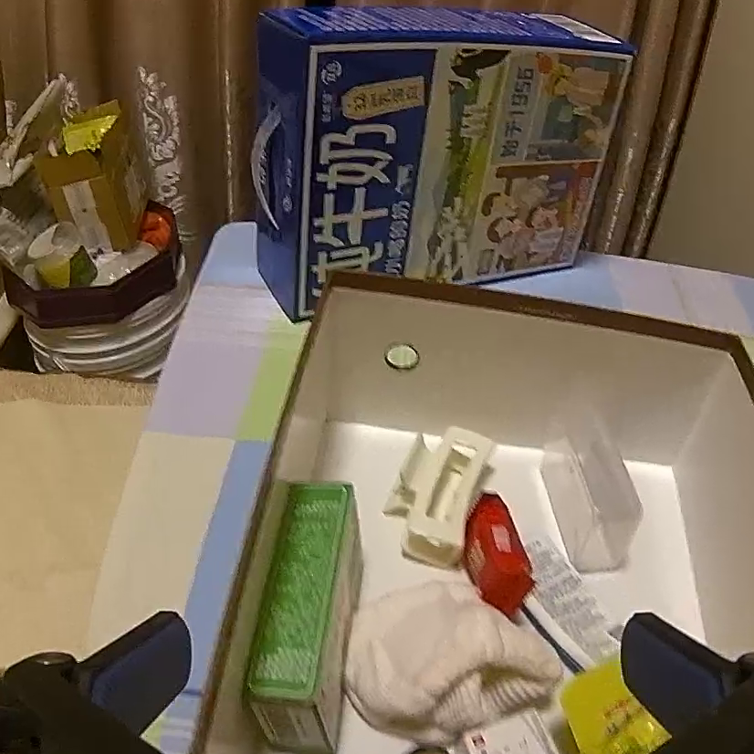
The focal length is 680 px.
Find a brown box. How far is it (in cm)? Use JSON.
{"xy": [96, 190], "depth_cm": 86.2}
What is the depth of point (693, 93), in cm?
123.2
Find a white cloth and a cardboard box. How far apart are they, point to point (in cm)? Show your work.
White cloth: pixel (441, 664), depth ≈ 28.2 cm
Cardboard box: pixel (421, 141), depth ≈ 44.0 cm
Difference in the image plane ≈ 30.7 cm
Depth difference = 44.0 - 28.2 = 15.8 cm
Total distance = √(difference in the image plane² + depth difference²) = √(30.7² + 15.8²) = 34.5 cm
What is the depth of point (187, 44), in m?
1.237
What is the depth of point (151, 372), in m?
1.018
